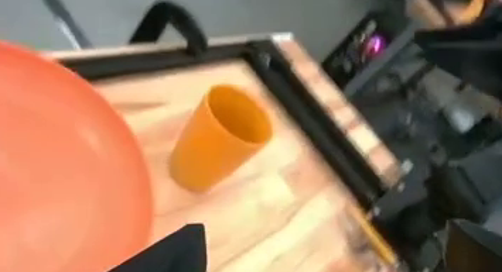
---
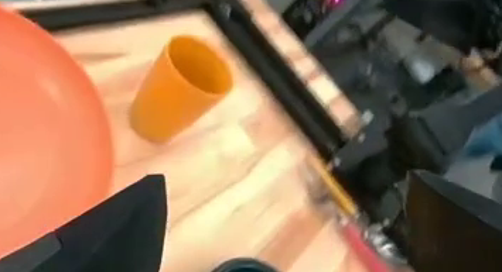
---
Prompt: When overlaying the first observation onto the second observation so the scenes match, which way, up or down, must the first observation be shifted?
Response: up

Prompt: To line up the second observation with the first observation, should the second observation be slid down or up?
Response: down

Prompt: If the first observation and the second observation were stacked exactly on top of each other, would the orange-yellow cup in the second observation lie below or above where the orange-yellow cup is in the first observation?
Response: above

